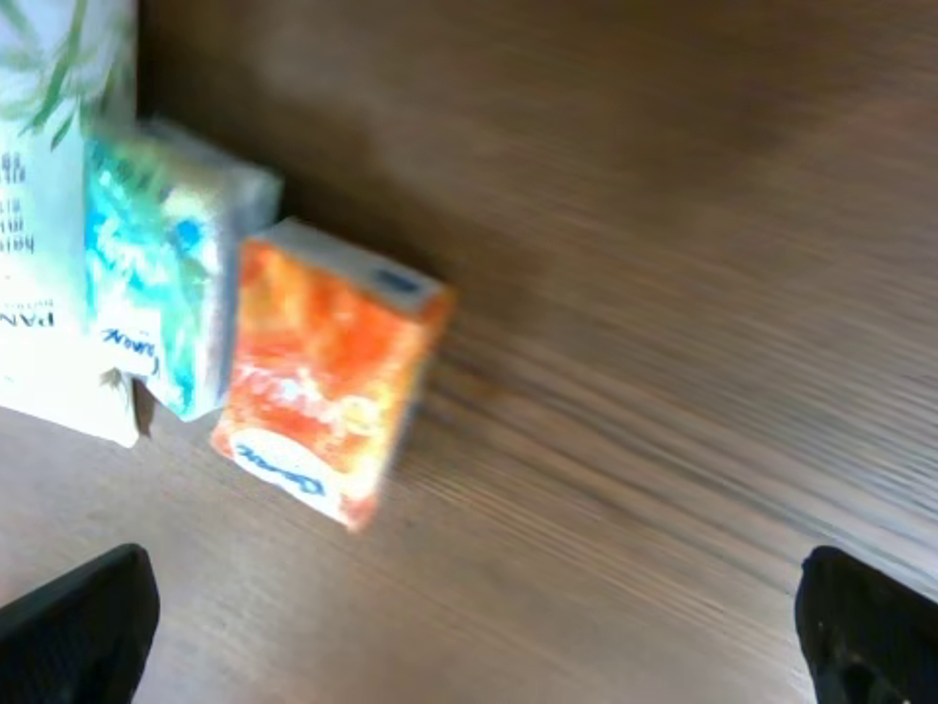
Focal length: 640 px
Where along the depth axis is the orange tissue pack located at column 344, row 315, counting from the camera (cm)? 15.5 cm
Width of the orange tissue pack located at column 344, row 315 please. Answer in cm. 4.8 cm
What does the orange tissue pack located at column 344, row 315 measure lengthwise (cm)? 7.2 cm
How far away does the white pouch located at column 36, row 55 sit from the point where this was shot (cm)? 15.1 cm
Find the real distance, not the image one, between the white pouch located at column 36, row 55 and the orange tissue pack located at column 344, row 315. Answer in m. 0.097 m
